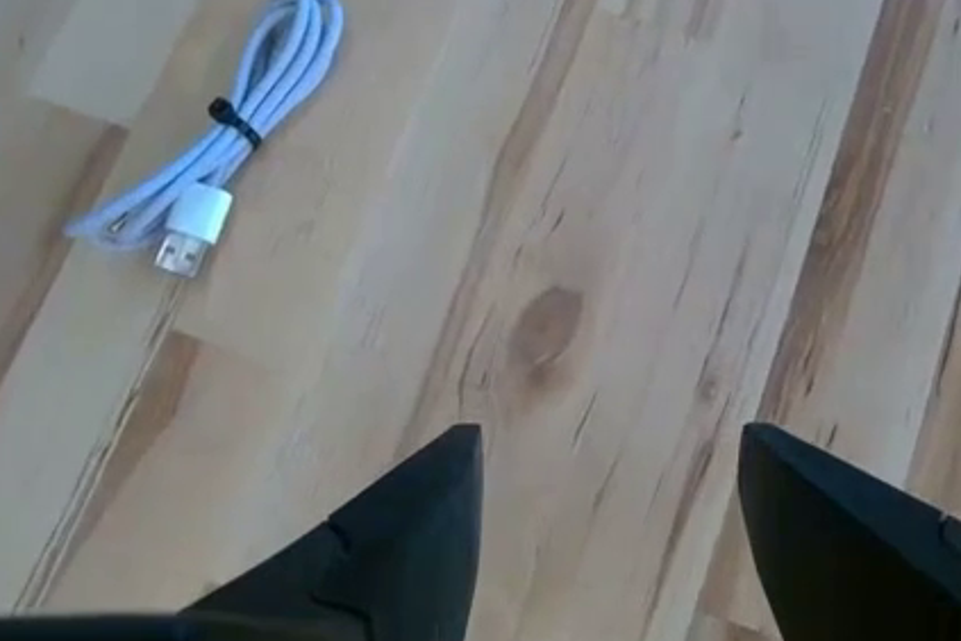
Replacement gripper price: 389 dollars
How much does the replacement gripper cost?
389 dollars
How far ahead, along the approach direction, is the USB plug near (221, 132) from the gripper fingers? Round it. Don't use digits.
Fourteen centimetres
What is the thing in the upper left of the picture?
It's a coiled USB cable held together with a black tie.
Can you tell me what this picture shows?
A bundled, light blue-white USB cable lies on a wooden surface, with the two dark jaws of a gripper reaching in from the bottom.
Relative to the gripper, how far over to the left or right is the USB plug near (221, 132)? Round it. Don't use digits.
Eleven centimetres to the left
